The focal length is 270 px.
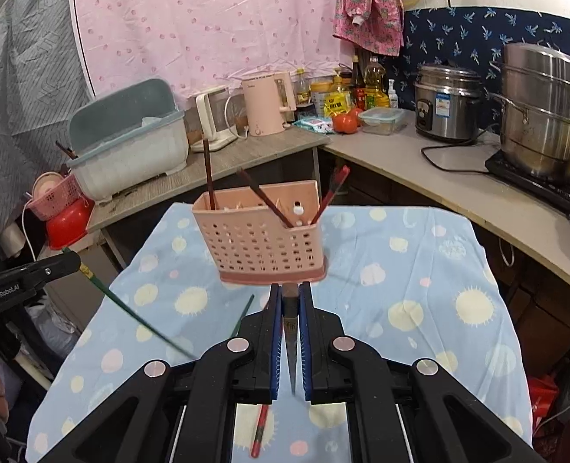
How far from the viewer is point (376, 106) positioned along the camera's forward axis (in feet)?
3.282

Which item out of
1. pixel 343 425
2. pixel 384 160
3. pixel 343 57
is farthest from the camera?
pixel 343 57

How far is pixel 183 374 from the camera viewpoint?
68 mm

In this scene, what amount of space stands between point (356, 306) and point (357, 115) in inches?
31.64

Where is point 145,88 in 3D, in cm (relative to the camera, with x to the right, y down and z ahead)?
(-48.1, -48.2, 73.3)

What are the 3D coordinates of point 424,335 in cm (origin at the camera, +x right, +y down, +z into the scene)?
(18.1, 13.8, 30.1)

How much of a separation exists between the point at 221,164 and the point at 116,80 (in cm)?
56.9

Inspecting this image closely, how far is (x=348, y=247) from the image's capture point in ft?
1.535

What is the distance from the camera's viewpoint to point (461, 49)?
70.3 cm

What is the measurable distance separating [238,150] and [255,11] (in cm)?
63.7

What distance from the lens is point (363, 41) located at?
0.984 meters

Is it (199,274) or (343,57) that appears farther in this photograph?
(343,57)

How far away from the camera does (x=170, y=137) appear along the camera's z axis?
721mm

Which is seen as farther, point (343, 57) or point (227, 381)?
point (343, 57)

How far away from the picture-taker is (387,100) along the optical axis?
99.3 centimetres

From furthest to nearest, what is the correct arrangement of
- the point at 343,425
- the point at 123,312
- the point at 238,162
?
1. the point at 238,162
2. the point at 123,312
3. the point at 343,425

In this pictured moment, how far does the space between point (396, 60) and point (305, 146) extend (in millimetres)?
788

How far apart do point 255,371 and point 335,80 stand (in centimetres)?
114.0

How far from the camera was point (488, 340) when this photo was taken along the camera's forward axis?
0.260 m

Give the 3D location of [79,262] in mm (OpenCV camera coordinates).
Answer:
(-181, 28, 184)

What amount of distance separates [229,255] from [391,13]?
47.49 inches

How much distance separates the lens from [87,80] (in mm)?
674
